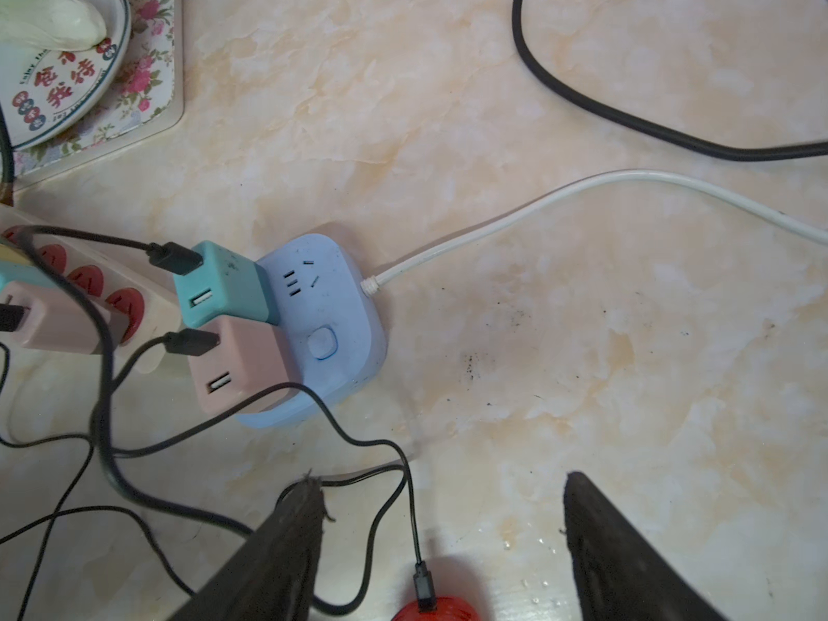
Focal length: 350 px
Q1. How far is the blue socket block located at 345,323 laterally from where the fingertips are? I need it in mm. Count right as positive.
A1. -60

